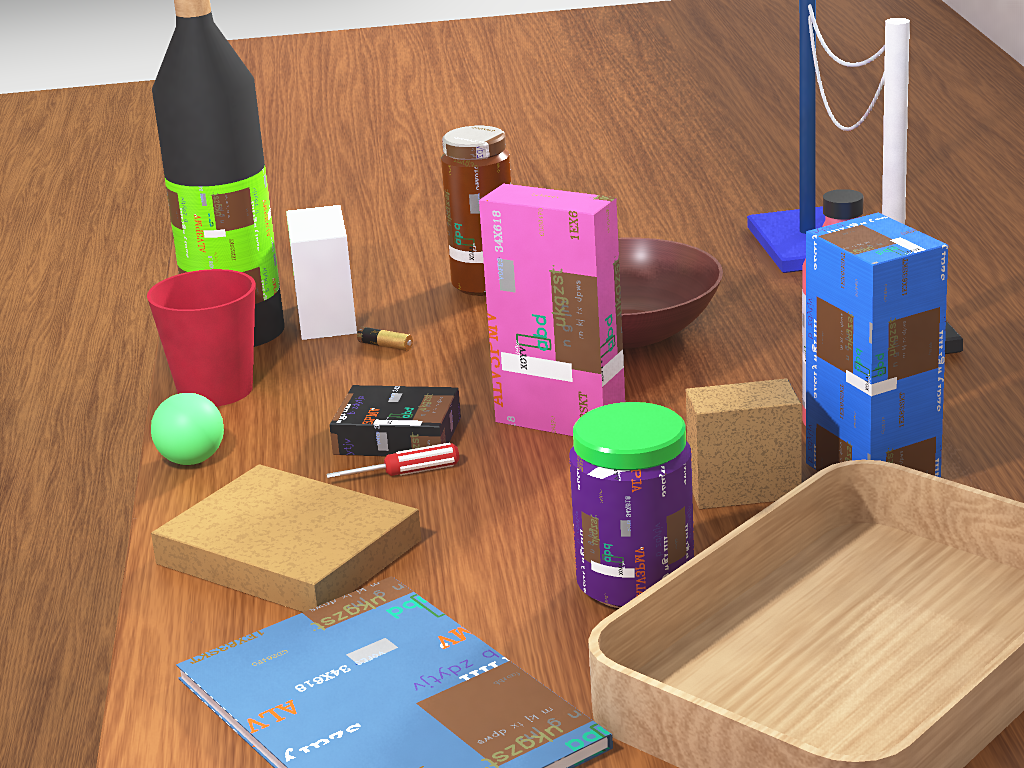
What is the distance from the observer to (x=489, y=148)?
178.1 centimetres

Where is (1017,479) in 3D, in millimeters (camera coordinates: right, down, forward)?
(372, 70, 1459)

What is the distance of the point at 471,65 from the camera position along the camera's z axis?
2537 millimetres

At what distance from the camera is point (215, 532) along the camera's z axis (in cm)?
140.8

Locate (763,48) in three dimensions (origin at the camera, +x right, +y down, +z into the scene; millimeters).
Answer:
(320, -427, 2522)

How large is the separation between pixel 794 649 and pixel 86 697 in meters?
1.87

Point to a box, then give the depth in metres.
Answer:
[875,344], 1.383 metres

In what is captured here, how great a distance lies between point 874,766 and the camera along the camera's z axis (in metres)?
1.08

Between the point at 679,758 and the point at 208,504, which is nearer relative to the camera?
the point at 679,758

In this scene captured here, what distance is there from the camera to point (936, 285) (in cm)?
139.0

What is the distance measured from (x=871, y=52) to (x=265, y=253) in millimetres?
1030

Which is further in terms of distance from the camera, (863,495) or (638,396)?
(638,396)

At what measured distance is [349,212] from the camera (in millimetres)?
2069

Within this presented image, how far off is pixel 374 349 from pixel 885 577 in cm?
57.5

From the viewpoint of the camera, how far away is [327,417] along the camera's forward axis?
64.11 inches

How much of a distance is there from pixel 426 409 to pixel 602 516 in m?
0.30

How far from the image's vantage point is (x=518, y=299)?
1538 mm

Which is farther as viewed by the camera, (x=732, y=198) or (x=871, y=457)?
(x=732, y=198)
